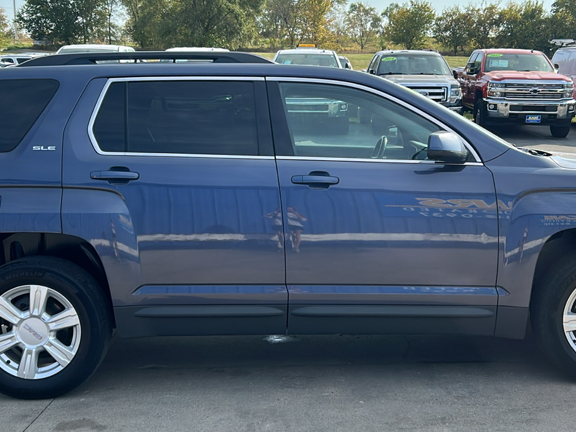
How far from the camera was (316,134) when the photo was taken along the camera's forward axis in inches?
162

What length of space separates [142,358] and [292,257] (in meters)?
1.44

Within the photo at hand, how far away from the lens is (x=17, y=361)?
4.06 m

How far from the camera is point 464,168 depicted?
397cm

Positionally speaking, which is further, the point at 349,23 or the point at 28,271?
the point at 349,23

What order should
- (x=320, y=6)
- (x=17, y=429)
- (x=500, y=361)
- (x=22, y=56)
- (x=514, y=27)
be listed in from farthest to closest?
(x=320, y=6)
(x=514, y=27)
(x=22, y=56)
(x=500, y=361)
(x=17, y=429)

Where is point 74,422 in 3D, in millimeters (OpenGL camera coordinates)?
(-1107, -1072, -3759)

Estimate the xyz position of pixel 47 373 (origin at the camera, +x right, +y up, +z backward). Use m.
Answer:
(-1.33, -0.87, -4.01)

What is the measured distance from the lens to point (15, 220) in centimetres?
389

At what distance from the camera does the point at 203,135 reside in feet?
13.3

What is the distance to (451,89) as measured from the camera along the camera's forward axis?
15.9 metres

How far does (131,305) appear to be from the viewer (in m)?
3.97

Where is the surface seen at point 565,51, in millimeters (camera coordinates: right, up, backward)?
(8203, 4876, -21009)

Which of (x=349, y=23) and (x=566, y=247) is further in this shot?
(x=349, y=23)

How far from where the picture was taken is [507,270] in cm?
397

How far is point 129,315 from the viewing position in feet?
13.1

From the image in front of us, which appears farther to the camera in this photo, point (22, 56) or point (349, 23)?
point (349, 23)

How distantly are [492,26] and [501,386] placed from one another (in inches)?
1923

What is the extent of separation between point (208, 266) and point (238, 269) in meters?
0.16

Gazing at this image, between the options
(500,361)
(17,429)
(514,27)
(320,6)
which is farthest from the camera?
(320,6)

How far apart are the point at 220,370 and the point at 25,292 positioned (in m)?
1.26

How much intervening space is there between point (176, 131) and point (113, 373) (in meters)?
1.56

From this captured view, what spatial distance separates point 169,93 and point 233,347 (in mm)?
1800
